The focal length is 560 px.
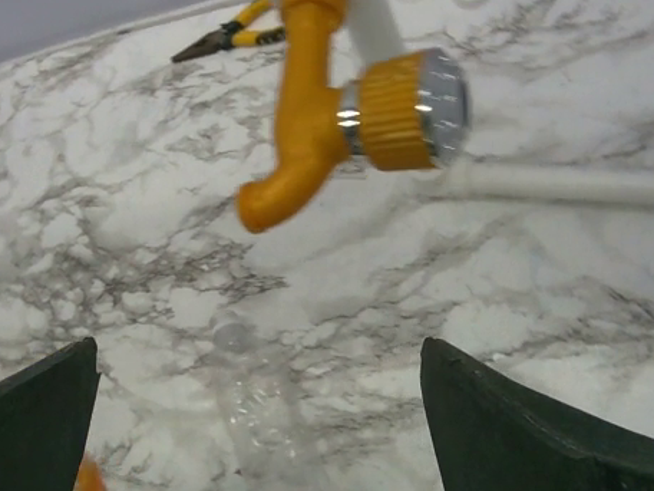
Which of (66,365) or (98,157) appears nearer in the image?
(66,365)

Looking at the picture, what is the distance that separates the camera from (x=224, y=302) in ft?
1.753

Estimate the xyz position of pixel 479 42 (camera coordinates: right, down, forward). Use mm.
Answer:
(138, -184, 537)

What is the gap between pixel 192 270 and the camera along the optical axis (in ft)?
1.821

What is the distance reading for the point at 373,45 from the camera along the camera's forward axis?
12.20 inches

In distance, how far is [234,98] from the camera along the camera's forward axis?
0.604 meters

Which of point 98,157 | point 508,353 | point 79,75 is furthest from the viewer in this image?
point 79,75

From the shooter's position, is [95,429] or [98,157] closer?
[95,429]

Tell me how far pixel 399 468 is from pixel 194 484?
0.614 feet

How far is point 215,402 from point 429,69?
405 mm

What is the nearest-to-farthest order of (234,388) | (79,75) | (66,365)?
(66,365) < (234,388) < (79,75)

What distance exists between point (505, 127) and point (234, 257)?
272 mm

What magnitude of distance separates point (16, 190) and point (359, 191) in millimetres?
435

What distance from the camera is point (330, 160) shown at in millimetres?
204

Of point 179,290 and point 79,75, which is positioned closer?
point 179,290

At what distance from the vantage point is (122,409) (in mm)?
532

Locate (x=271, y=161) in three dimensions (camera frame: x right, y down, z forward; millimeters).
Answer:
(-56, -83, 566)

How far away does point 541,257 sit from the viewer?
1.518 feet

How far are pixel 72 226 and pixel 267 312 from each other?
270mm

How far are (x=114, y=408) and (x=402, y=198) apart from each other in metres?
0.345

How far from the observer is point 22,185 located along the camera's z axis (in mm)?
664

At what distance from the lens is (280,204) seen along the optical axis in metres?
0.208

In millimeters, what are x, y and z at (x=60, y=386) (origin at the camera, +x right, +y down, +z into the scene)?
(-59, 31, 118)
